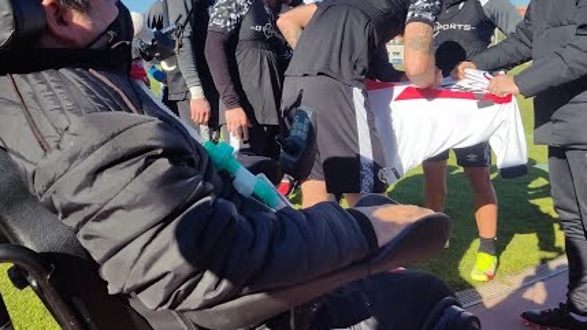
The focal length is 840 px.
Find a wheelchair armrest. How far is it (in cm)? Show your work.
Position in the image: (308, 290)
Edges: (201, 326), (450, 227)
Span in the image = √((450 - 201)² + (326 - 227)²) = 268 px
True span ≈ 42.3 cm
Distance from the camera = focal length × true span / span in the image = 840 × 42.3 / 268 = 132.6 cm
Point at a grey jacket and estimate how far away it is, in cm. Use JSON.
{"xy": [153, 193], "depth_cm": 121.3}
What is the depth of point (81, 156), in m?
1.219
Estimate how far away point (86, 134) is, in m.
1.226
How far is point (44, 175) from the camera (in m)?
1.231
